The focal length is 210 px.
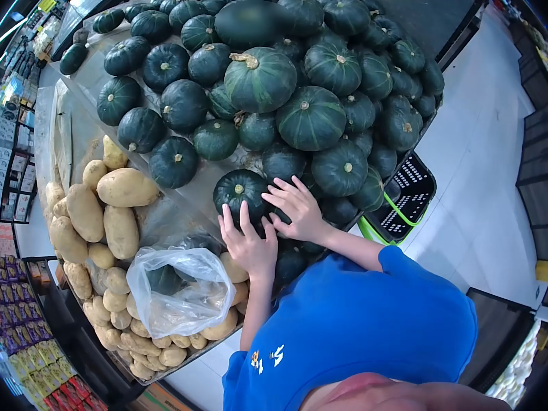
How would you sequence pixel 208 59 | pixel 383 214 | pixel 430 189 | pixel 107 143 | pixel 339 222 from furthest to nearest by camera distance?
1. pixel 383 214
2. pixel 430 189
3. pixel 339 222
4. pixel 107 143
5. pixel 208 59

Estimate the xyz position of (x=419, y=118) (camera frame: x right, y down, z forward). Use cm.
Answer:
(40.3, -23.5, 43.8)

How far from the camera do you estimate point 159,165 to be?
0.307 metres

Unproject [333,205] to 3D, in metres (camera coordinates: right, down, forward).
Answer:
(0.129, 0.001, 0.444)

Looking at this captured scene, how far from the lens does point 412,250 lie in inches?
52.56

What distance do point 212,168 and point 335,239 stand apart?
28.5 centimetres

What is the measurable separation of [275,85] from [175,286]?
42.5cm

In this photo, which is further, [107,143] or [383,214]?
[383,214]

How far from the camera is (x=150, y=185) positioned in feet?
1.164

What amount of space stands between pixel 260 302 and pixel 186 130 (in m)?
0.348

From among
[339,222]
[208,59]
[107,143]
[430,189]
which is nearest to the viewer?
[208,59]

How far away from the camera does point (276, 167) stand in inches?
14.45

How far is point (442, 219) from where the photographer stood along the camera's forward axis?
1.384 metres

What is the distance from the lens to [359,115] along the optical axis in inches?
13.07

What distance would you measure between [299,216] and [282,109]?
0.178 meters

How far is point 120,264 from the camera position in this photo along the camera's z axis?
0.416m

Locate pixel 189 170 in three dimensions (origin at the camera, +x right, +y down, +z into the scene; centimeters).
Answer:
(-14.8, -6.0, 34.6)

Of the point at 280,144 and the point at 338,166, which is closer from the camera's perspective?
the point at 338,166

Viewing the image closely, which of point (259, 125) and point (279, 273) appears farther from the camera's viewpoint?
point (279, 273)

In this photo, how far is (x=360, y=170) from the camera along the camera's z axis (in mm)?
340

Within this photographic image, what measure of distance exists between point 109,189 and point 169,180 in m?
0.129

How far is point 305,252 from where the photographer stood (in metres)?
0.450

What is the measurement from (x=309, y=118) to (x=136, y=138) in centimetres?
28.3
